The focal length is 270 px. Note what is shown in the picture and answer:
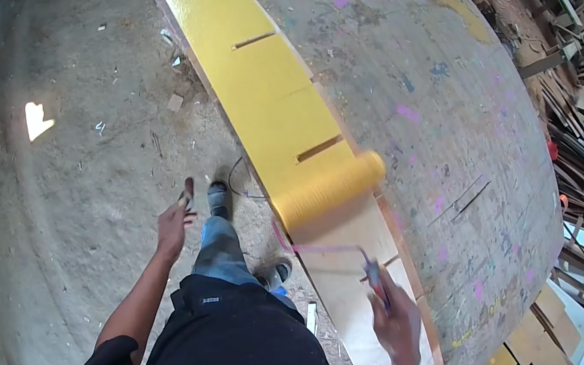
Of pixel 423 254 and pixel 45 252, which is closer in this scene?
pixel 423 254

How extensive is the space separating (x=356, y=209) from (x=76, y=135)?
1648 millimetres

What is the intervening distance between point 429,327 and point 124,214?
4.918ft

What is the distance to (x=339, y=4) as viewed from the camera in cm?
64.1

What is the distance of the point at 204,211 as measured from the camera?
1.312 metres

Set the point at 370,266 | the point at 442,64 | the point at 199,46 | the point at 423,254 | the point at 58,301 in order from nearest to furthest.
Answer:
the point at 370,266 → the point at 199,46 → the point at 423,254 → the point at 442,64 → the point at 58,301

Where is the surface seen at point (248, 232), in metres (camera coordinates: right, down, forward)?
(-0.223, 0.260, 1.352)

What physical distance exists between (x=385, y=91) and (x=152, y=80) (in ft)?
4.318

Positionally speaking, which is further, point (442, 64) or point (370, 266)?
point (442, 64)

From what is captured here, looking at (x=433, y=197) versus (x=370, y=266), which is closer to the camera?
(x=370, y=266)

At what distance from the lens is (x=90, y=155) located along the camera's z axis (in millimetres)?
1232

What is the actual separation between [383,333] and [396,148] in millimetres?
428

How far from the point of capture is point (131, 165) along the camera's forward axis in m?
1.291

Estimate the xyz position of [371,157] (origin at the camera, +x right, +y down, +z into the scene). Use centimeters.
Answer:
(15.9, -4.8, 50.8)

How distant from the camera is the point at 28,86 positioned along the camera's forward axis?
3.728ft

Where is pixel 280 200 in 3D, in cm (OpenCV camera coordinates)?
(-2.1, 3.3, 48.0)

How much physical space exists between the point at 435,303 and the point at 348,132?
20.73 inches

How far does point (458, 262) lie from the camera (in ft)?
2.066

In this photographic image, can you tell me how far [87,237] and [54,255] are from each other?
1.026 feet

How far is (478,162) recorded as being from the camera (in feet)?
2.206

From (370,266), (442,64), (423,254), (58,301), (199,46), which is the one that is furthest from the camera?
(58,301)

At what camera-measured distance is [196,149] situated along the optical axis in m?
1.347

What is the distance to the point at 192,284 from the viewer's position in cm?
53.6
